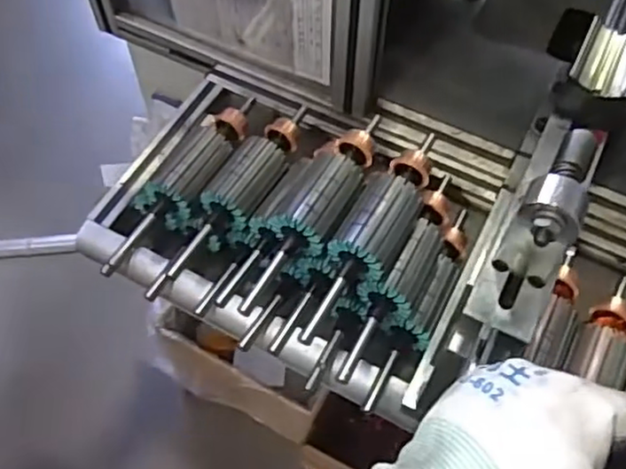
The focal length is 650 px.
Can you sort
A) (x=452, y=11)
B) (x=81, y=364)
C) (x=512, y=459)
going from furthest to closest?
(x=81, y=364) > (x=452, y=11) > (x=512, y=459)

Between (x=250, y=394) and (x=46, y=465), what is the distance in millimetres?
479

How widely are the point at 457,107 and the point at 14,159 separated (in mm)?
1599

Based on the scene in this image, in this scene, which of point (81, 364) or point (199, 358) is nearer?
point (199, 358)

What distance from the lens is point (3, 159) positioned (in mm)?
1941

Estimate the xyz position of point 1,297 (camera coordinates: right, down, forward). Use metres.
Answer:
(-0.784, 0.156, 1.640)

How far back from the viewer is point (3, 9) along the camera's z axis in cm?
186.3

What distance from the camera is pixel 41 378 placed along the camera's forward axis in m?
1.425

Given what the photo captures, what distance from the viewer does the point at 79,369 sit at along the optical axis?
4.616 feet

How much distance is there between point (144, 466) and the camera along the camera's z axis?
1352 millimetres

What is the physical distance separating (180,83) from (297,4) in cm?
38.2

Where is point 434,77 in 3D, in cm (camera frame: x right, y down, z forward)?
(14.9, -19.3, 79.3)

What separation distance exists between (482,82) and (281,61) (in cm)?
24.7

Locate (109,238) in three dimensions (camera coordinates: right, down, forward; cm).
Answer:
(-21.3, 0.4, 68.1)

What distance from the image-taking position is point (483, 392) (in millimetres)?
272

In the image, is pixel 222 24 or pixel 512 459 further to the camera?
pixel 222 24

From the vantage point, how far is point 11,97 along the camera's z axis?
75.13 inches

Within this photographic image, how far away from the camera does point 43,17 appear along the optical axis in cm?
187.4

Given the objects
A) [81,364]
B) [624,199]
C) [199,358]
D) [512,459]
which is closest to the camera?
[512,459]

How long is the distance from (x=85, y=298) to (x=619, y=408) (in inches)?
51.44

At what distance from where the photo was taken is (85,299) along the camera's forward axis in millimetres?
1407

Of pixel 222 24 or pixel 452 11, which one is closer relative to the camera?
pixel 222 24

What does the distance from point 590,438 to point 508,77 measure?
0.617 m
